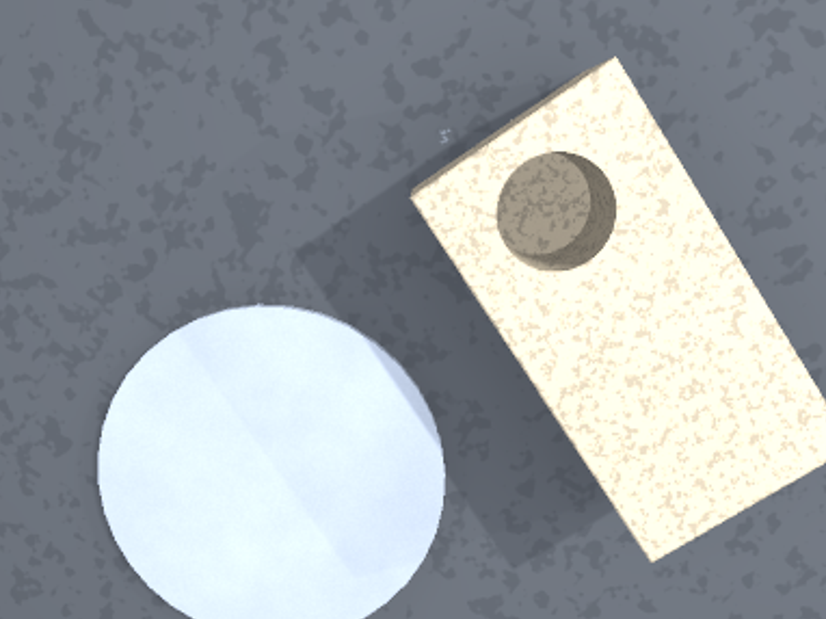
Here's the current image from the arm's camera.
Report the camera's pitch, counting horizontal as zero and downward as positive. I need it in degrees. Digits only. 81
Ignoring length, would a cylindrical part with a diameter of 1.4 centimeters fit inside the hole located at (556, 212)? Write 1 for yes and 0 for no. 1
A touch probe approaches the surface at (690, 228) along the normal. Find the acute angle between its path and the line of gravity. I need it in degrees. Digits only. 0
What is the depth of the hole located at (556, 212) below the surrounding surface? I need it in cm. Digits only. 3.8
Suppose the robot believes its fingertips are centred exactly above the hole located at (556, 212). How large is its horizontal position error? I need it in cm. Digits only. 6.9
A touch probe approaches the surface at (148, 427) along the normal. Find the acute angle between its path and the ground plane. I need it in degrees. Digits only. 90
